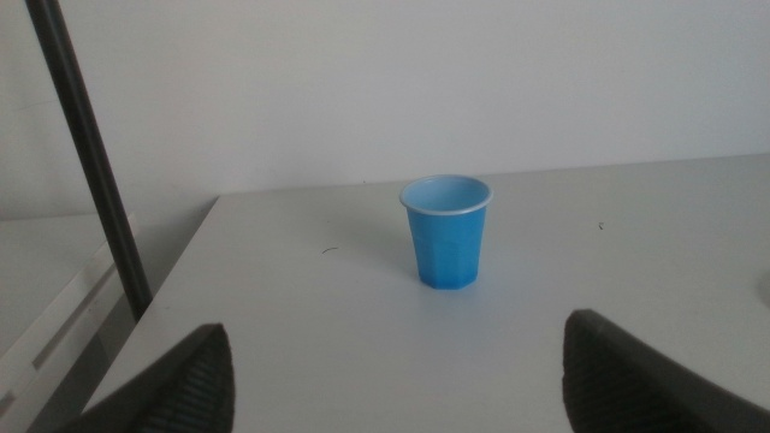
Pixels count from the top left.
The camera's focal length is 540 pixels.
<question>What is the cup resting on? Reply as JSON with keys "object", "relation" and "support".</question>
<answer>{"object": "cup", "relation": "on", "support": "table"}</answer>
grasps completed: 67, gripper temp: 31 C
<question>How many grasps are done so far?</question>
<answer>67 grasps are done so far.</answer>
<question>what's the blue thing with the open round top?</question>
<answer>a cup</answer>
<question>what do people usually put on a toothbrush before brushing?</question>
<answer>toothpaste</answer>
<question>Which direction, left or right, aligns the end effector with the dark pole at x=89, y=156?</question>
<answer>left</answer>
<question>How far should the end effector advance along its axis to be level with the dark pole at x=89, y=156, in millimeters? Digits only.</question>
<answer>288</answer>
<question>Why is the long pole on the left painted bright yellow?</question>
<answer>The pole on the left isn't yellow, it's black.</answer>
